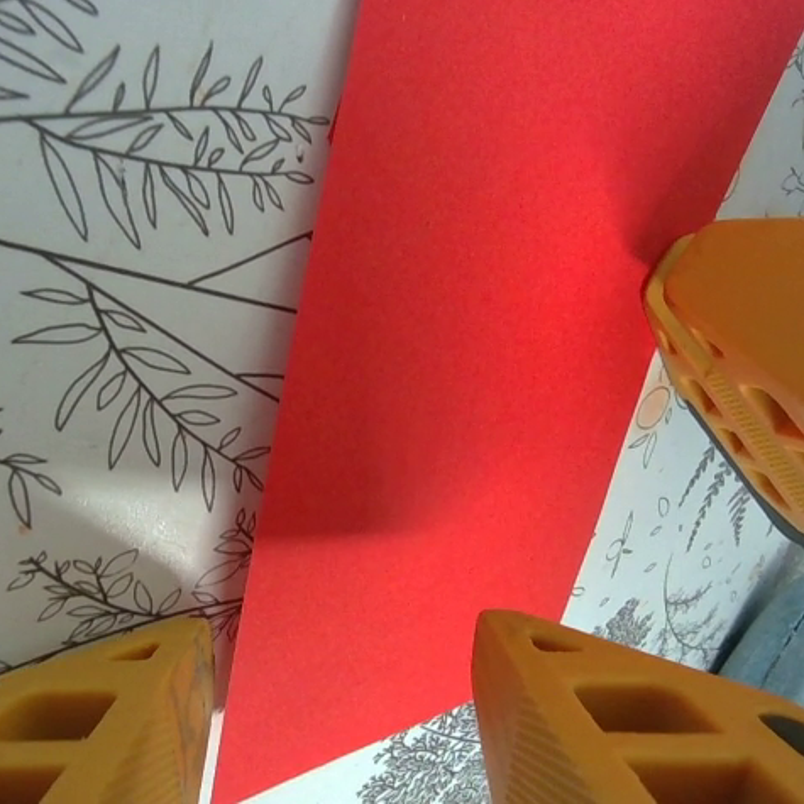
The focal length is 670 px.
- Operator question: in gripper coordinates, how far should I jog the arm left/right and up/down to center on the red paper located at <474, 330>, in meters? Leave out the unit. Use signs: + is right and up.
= 0.021, 0.036
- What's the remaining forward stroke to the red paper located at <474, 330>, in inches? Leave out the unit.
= 1.2
